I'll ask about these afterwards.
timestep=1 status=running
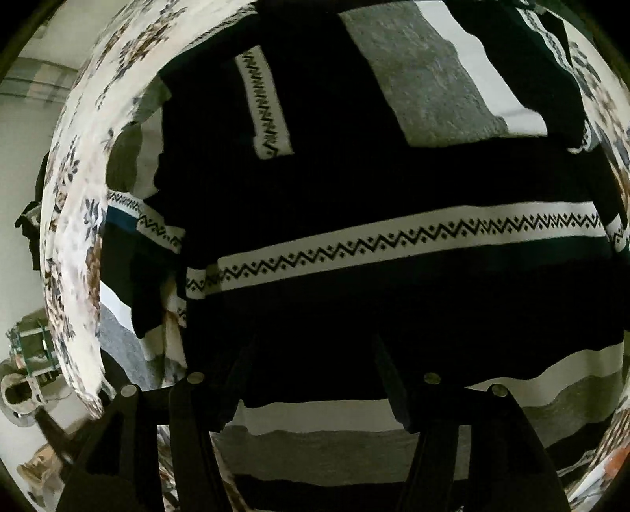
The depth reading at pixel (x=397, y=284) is 14.4 centimetres.
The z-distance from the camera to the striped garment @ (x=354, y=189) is 14.7 centimetres.
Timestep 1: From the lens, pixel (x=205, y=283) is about 17.8 centimetres away.
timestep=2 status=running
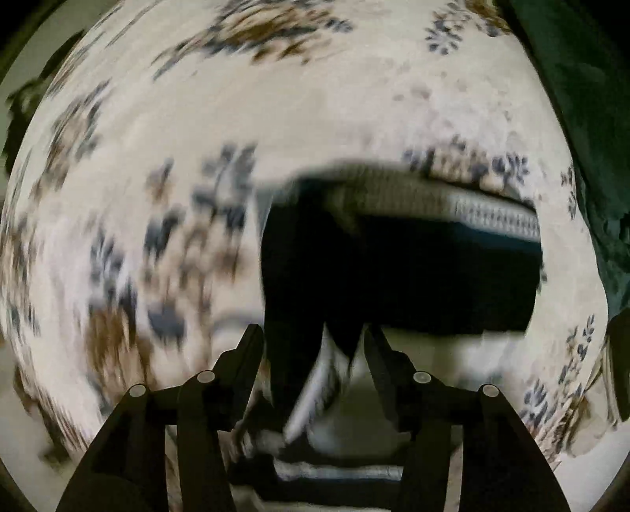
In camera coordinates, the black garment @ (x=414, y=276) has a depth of 16.1 centimetres.
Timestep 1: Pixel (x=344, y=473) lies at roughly 16.2 centimetres from the camera.
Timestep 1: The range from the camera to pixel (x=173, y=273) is 18.5 centimetres.
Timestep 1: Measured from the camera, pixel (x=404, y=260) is 14.2 centimetres away.
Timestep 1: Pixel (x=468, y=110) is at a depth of 12.2 centimetres.
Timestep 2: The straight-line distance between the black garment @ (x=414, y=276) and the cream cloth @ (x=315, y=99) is 16.5 centimetres.
